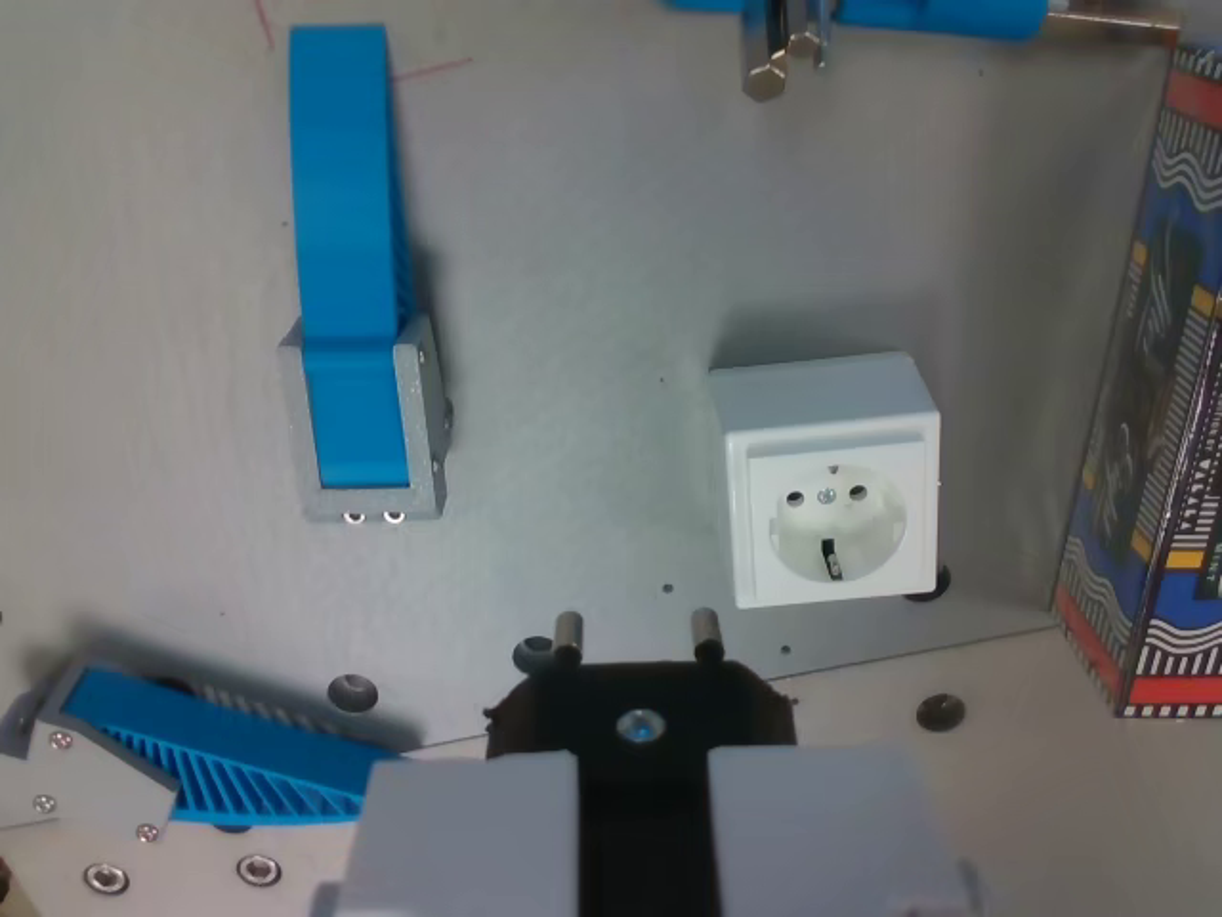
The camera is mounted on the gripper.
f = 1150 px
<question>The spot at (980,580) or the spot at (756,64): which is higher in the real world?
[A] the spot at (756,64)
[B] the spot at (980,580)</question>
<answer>A</answer>
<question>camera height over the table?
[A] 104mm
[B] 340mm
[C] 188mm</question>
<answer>B</answer>
